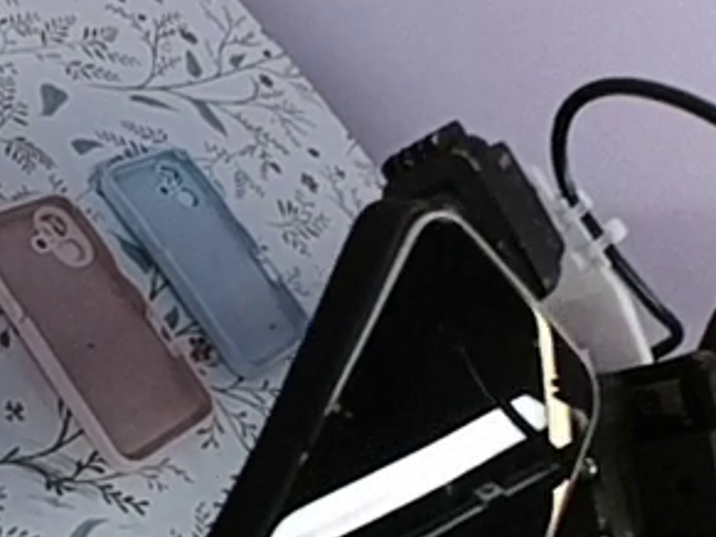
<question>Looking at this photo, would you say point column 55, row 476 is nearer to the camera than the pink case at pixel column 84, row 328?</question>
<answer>Yes.</answer>
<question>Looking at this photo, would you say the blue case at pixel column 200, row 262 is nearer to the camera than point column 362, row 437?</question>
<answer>No.</answer>
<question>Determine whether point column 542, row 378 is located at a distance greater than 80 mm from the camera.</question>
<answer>Yes.</answer>
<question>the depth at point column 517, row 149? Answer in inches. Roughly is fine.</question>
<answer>Around 27 in.</answer>
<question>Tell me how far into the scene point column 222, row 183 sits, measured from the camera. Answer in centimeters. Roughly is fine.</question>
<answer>Around 55 cm.</answer>
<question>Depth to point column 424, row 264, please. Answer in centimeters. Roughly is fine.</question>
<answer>Around 17 cm.</answer>
